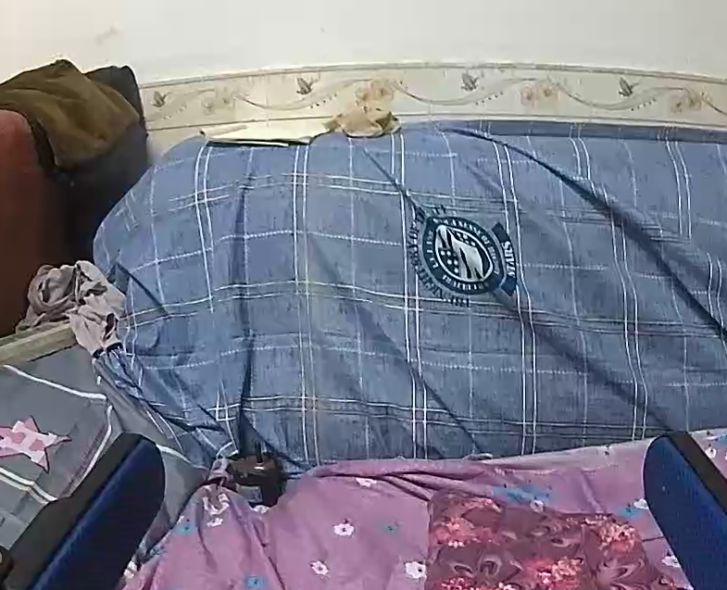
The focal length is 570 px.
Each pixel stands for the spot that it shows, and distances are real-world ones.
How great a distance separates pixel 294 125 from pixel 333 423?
54.5cm

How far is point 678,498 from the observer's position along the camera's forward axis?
0.096 m

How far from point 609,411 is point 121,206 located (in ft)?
2.567

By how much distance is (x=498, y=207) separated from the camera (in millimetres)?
740

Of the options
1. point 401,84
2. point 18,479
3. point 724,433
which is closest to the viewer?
point 18,479

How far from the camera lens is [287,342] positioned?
0.751 m

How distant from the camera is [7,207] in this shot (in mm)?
720

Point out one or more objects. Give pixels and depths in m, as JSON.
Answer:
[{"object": "blue checked cover", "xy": [479, 276], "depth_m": 0.724}]

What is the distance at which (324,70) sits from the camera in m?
0.966

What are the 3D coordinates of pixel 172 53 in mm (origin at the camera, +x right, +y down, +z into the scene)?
(-375, -460, 988)

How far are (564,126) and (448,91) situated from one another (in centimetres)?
22.1

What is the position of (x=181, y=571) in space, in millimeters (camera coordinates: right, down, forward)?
(-183, 274, 498)

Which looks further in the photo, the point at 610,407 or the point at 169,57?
the point at 169,57

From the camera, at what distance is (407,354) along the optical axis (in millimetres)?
729

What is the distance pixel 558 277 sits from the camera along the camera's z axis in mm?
716

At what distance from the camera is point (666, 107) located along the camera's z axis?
2.996 feet

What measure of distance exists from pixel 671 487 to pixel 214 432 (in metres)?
0.691

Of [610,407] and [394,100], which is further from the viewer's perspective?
[394,100]
